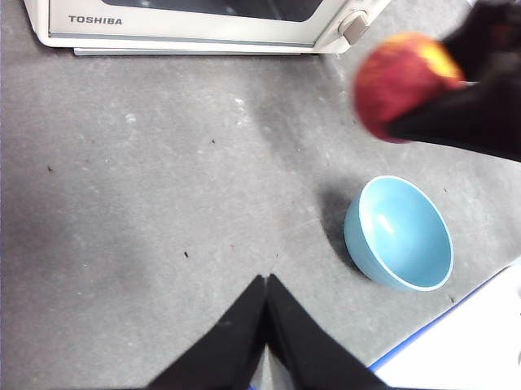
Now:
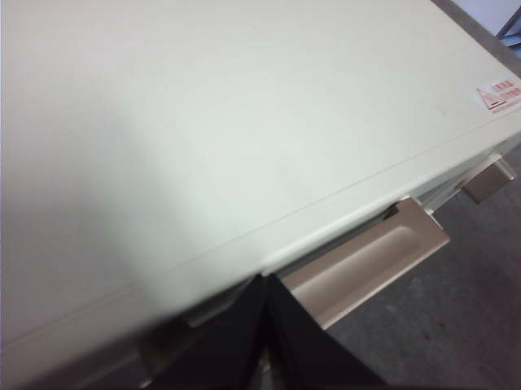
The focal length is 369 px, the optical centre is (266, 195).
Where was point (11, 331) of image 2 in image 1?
out of view
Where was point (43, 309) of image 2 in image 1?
out of view
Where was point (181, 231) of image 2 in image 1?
out of view
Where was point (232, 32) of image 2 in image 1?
out of view
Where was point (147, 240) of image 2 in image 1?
out of view
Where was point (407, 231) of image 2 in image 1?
out of view
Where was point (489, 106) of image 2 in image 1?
out of view
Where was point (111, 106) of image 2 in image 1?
out of view
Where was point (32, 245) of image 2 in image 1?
out of view
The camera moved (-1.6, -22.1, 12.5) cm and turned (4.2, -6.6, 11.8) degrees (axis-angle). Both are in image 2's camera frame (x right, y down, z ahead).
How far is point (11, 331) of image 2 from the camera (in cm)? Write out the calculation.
Match in image 1: out of view, so can't triangulate
Depth: about 9.7 cm
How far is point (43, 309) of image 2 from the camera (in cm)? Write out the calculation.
Match in image 1: out of view, so can't triangulate
Depth: about 10.1 cm
